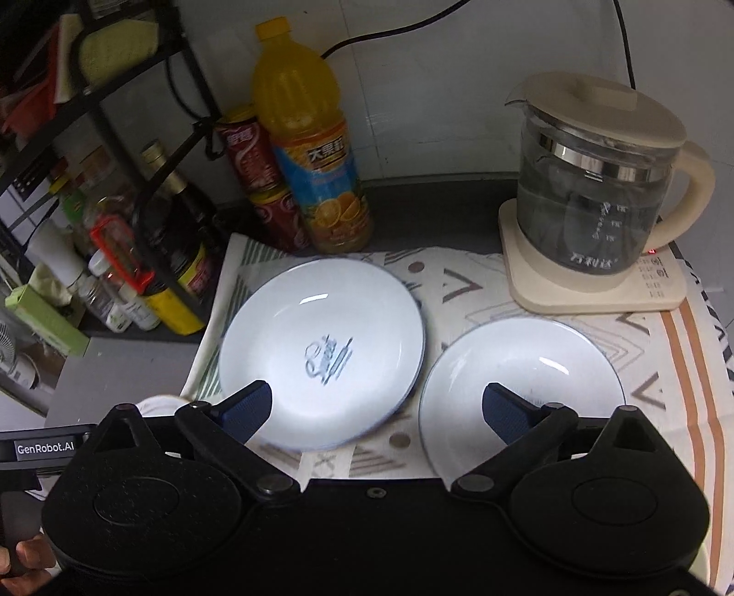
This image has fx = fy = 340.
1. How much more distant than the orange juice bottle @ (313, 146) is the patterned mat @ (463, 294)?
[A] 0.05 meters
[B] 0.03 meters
[A] 0.05 meters
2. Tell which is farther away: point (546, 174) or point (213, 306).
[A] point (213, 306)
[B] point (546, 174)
[A] point (213, 306)
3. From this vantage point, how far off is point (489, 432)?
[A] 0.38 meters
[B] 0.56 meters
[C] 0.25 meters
[C] 0.25 meters
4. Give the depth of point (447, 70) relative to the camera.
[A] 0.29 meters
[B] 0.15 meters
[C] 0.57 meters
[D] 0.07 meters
[A] 0.29 meters
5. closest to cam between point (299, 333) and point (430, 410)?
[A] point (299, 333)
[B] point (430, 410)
[B] point (430, 410)
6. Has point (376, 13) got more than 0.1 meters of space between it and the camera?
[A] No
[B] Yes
[B] Yes
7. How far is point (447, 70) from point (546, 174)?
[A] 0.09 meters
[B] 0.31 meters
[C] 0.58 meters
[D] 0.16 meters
[D] 0.16 meters
